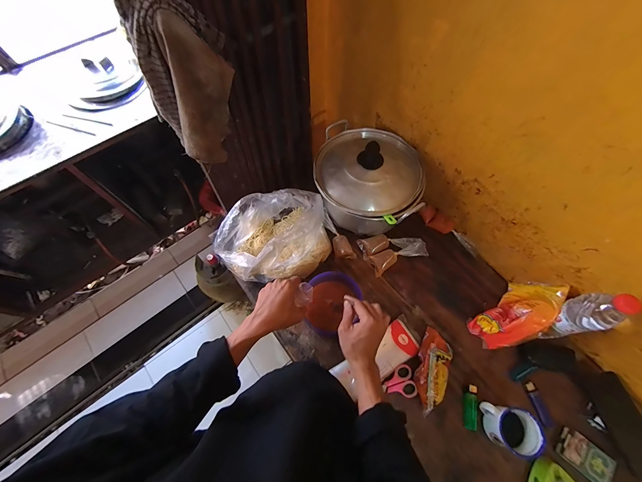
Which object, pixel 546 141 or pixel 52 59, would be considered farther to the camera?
pixel 52 59

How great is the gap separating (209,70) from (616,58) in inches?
21.92

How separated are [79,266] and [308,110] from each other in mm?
1666

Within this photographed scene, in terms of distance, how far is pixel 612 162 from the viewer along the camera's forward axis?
390 millimetres

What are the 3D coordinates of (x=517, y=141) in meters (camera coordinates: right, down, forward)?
(0.336, -0.170, 0.480)

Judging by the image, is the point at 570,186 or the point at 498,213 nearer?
the point at 570,186

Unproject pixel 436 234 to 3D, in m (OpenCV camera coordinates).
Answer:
(0.305, -0.018, 0.741)

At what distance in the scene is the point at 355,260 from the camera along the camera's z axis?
70.8 centimetres

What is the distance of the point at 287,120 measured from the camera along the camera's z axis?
81.2cm

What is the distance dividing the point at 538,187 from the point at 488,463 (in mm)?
522

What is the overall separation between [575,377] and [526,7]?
0.69 m

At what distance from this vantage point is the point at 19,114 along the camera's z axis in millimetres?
1139

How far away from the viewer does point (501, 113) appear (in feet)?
1.55

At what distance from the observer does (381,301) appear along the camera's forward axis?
2.193ft

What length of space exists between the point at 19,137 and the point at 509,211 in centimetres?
174.0

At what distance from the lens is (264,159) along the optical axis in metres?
0.87

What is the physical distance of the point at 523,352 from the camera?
605 mm

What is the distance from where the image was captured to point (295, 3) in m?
0.59

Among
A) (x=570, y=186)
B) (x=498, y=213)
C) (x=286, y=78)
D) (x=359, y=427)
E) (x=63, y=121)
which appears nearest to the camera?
(x=359, y=427)

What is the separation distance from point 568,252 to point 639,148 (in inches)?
8.63

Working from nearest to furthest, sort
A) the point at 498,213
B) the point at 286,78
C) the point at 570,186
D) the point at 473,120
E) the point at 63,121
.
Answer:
the point at 570,186 < the point at 473,120 < the point at 498,213 < the point at 286,78 < the point at 63,121

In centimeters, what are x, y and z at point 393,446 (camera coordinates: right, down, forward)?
(9.9, 28.2, 38.4)

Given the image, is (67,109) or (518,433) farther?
(67,109)
